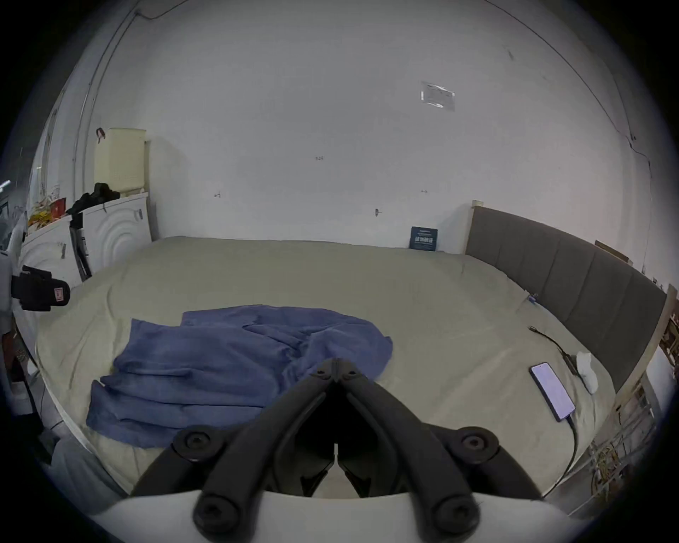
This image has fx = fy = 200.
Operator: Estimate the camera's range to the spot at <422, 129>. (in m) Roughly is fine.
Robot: Maybe 0.89 meters.
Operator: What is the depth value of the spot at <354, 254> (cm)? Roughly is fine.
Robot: 93 centimeters.
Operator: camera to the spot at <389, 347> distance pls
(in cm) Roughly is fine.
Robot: The spot at <389, 347> sits about 37 centimeters away.
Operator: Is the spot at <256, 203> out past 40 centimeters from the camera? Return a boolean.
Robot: true
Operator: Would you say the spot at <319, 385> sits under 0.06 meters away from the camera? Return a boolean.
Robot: false
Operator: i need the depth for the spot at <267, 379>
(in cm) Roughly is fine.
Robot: Roughly 27 centimeters.
